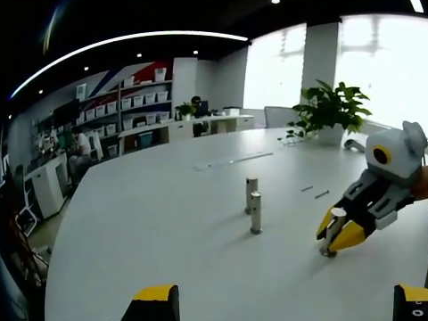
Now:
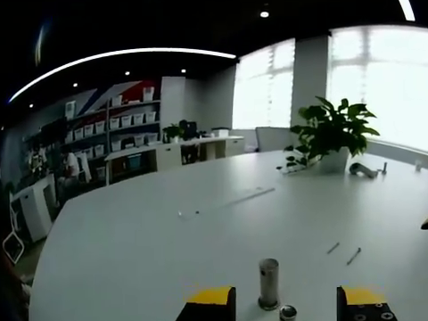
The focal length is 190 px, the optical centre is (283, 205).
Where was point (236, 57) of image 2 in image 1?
[248, 39]
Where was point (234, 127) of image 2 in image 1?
[245, 106]
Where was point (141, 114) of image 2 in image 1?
[153, 94]
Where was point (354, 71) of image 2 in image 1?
[362, 57]
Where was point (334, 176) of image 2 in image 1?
[330, 149]
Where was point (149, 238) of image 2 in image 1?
[170, 181]
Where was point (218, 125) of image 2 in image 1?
[230, 104]
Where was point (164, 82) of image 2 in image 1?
[176, 63]
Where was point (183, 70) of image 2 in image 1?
[195, 52]
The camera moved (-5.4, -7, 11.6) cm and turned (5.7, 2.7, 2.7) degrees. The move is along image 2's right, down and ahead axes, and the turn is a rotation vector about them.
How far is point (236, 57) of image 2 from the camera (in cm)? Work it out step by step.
Same point in image 1: (248, 39)
Lens distortion: too large to triangulate
Depth by eye ≈ 332.6 cm
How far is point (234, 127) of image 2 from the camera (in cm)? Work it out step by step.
Same point in image 1: (245, 106)
Lens distortion: too large to triangulate
Depth by eye ≈ 402.9 cm
